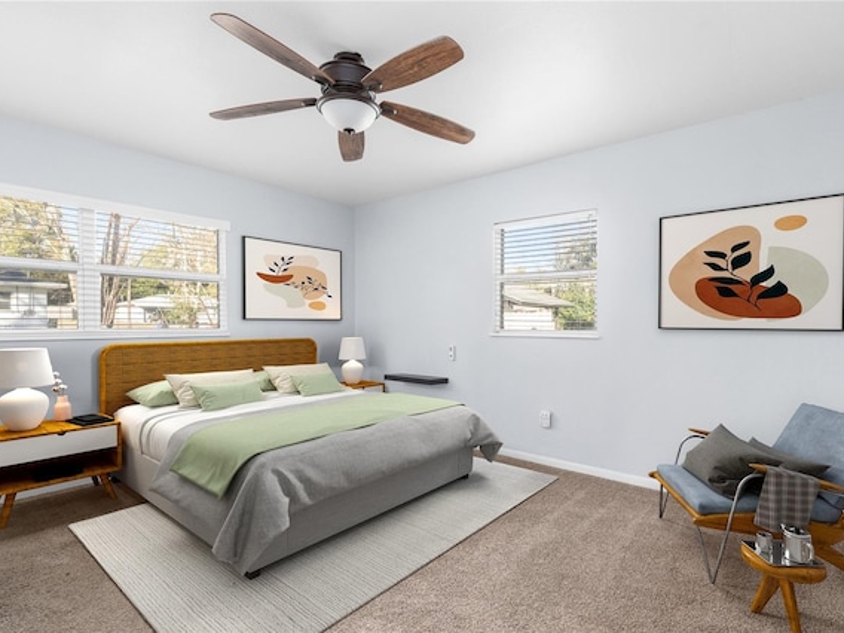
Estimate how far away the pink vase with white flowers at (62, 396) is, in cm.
324.0
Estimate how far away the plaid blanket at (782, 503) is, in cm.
201.0
